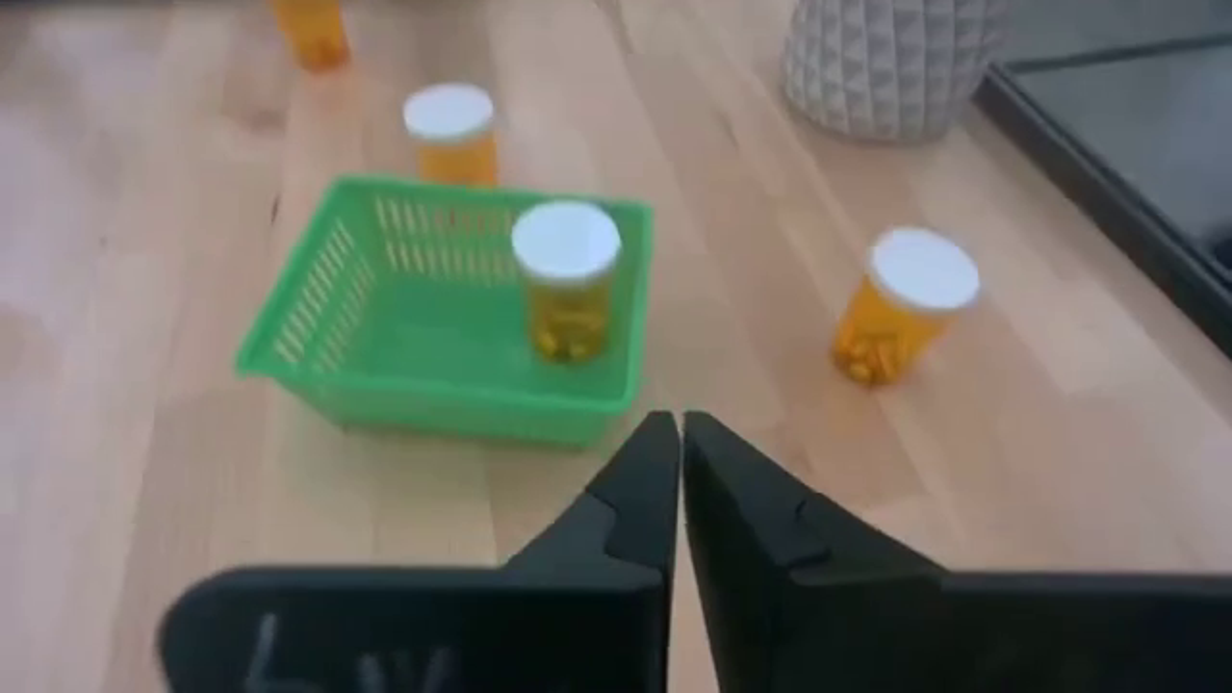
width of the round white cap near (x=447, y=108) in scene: 5 centimeters
